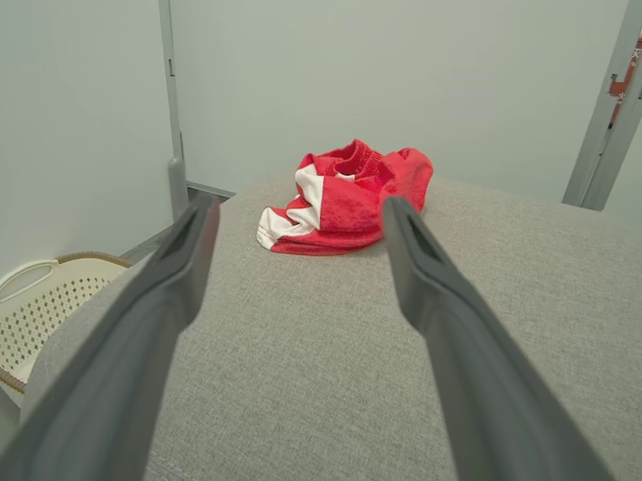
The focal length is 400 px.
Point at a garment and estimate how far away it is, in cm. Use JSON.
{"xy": [330, 221], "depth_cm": 38.0}
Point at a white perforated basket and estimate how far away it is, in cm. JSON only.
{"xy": [40, 292], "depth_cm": 73.0}
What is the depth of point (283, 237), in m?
0.390
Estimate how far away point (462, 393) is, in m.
0.065
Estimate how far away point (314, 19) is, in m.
0.879
